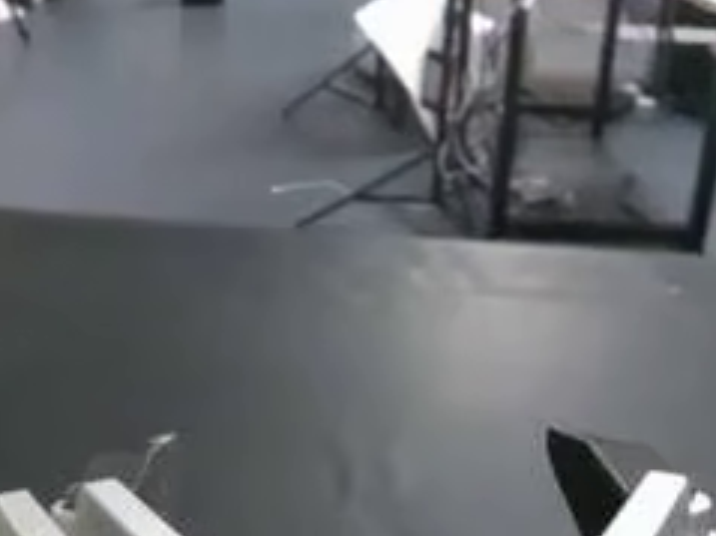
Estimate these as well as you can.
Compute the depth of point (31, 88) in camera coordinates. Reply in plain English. Somewhere near 12.0 feet.
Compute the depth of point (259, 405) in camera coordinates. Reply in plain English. Somewhere near 1.5 feet.
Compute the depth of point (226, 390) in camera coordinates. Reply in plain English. Somewhere near 1.5 feet.
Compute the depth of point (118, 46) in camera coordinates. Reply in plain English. Somewhere near 14.0 feet.
